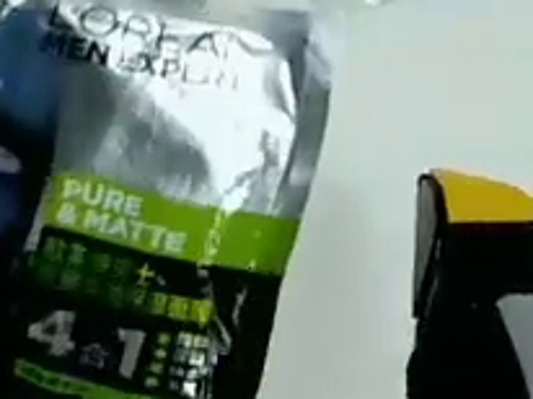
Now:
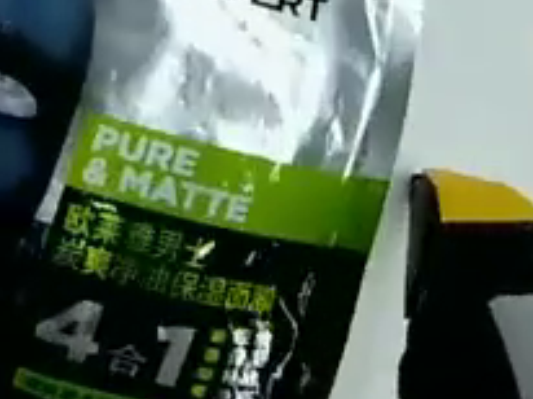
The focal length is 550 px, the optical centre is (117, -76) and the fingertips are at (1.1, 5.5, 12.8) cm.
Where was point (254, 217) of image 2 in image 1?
[188, 248]
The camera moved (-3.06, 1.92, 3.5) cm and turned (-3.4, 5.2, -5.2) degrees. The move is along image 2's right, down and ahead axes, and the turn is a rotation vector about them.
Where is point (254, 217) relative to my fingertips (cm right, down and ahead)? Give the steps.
Match in image 1: (188, 248)
Lens distortion: large, but it mostly cancels out here
With the camera's turn undone = (188, 248) rotated by (3.4, -5.2, 5.2) degrees = (109, 207)
Parallax in x = 109 - 254 = -145 px
Pixels from centre = 109 - 117 = -8 px
Depth = (focal length * move right - pixels from centre * move ahead) / parallax = (550 * (-3.06) - (-8) * 3.5) / (-145) = (-1683 - (-28)) / (-145) = -1655 / (-145) = 11.4 cm
Right of the camera: about 3.2 cm
Down from the camera: about 6.9 cm
From the fingertips = (right, down, depth) - fingertips = (3.2, 6.9, 11.4) - (1.1, 5.5, 12.8) = (2.1, 1.4, -1.4) cm
Would the fingertips close on that exact spot? maybe
